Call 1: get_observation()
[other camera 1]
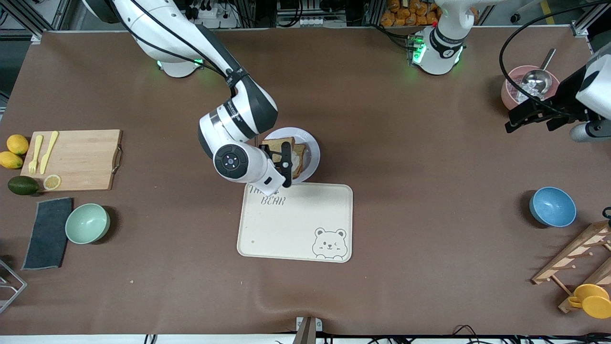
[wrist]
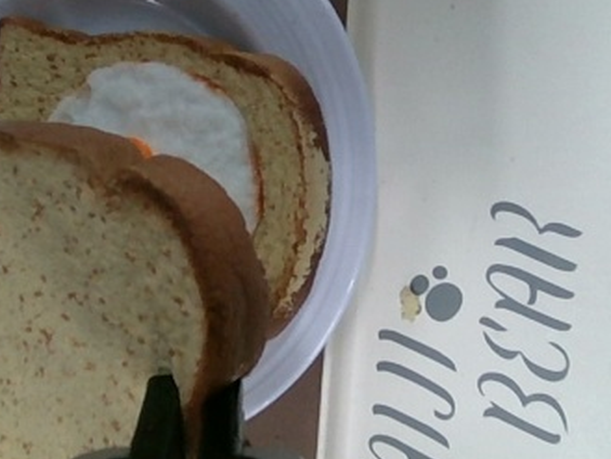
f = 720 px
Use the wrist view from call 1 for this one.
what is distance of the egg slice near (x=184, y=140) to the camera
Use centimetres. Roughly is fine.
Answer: 24
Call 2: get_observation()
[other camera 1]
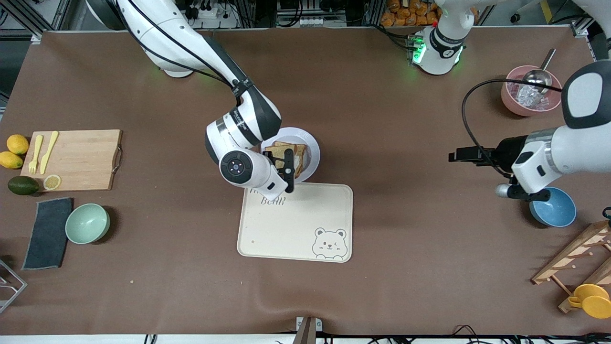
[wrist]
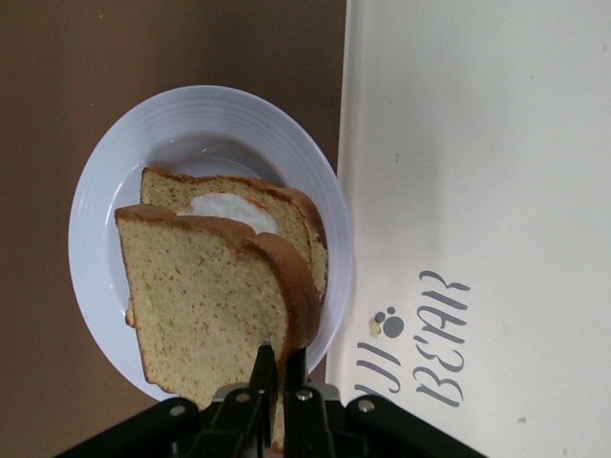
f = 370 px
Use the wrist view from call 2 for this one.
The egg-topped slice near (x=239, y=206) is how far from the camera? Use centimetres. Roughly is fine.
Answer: 22
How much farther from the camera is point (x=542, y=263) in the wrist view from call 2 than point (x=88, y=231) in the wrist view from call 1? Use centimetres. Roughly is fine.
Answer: 6
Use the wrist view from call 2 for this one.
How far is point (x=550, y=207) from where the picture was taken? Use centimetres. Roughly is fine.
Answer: 21
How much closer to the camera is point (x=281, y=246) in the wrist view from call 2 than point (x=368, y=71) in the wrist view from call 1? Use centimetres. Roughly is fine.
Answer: 11
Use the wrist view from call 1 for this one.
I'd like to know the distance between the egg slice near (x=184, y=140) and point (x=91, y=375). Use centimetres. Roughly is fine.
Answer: 10
